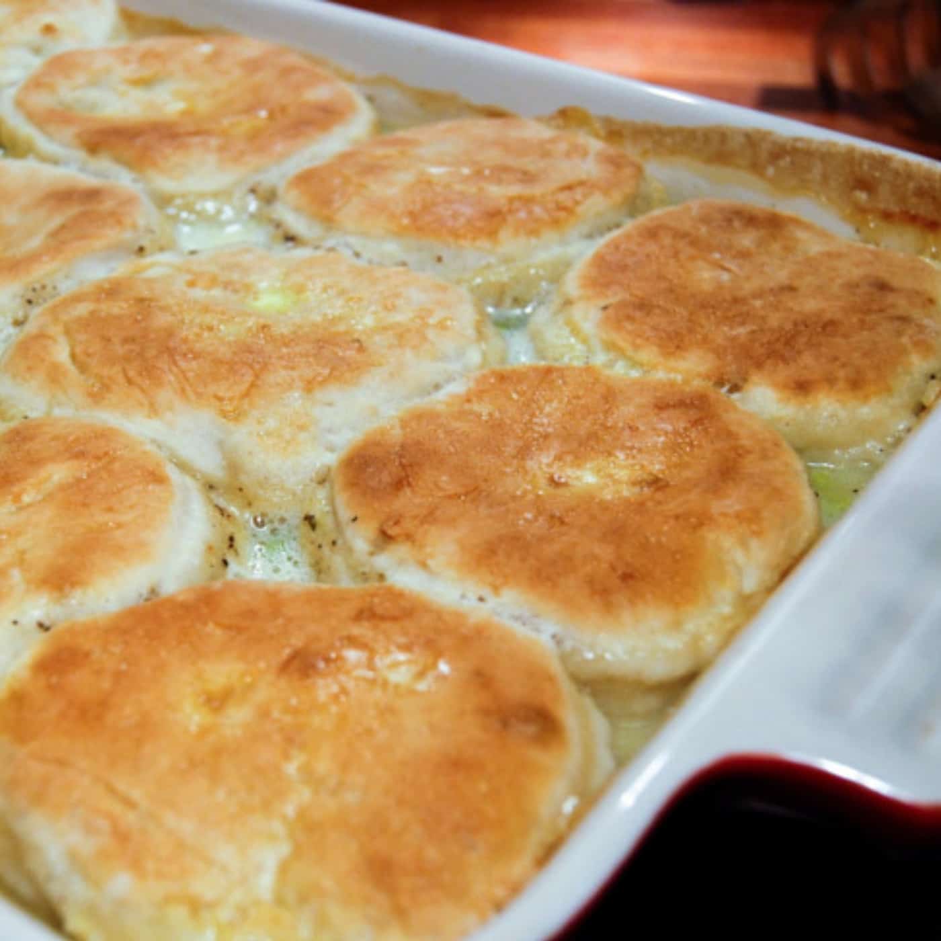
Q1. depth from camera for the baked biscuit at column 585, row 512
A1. About 27.2 centimeters

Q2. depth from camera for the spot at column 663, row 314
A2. About 31.4 centimeters

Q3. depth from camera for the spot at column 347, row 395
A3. About 30.1 centimeters

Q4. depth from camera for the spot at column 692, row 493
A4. About 27.5 centimeters

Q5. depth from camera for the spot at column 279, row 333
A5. About 31.1 centimeters

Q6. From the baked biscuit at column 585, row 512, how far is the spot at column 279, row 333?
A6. About 7.1 centimeters

